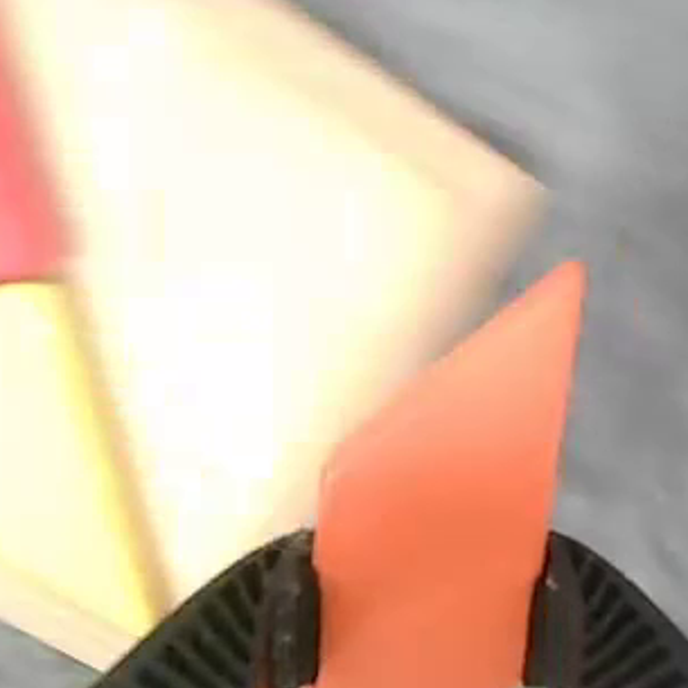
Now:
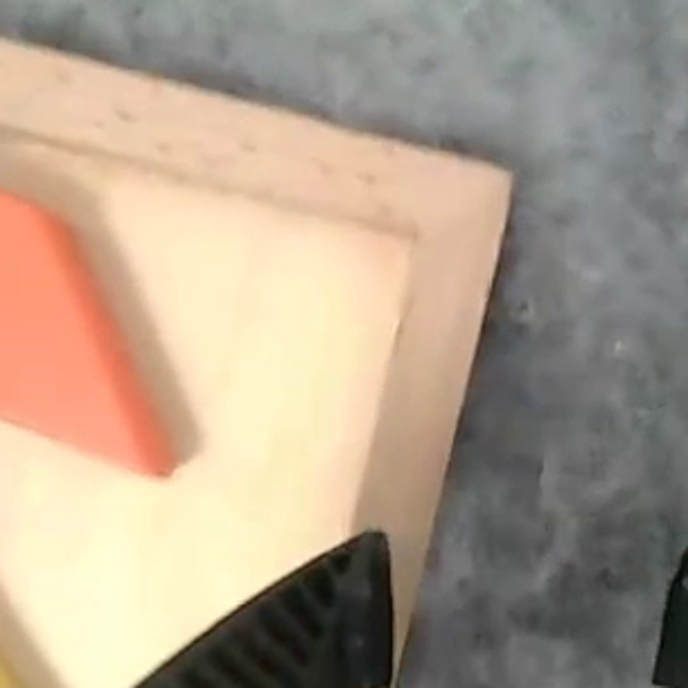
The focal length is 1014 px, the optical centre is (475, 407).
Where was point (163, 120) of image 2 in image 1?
[304, 62]
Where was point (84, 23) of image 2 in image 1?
out of view
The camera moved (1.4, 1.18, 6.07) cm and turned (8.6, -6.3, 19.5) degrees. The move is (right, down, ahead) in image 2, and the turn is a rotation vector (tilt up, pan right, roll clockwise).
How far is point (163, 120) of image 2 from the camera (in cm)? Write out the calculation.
In image 1: (304, 62)
Lens distortion: small
With the camera's turn undone = (304, 62) rotated by (-8.6, 6.3, -19.5) degrees = (344, 280)
Parallax in x = 344 − 163 = 181 px
Pixels from centre = 344 − 475 = -131 px
Depth = (focal length × move right − pixels from centre × move ahead) / parallax = (1014 × 1.4 − (-131) × 6.07) / 181 = (1419.6 − (-795.17)) / 181 = 2214.77 / 181 = 12.2 cm
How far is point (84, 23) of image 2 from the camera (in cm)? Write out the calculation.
In image 1: out of view, so can't triangulate
Depth ≈ 12.9 cm
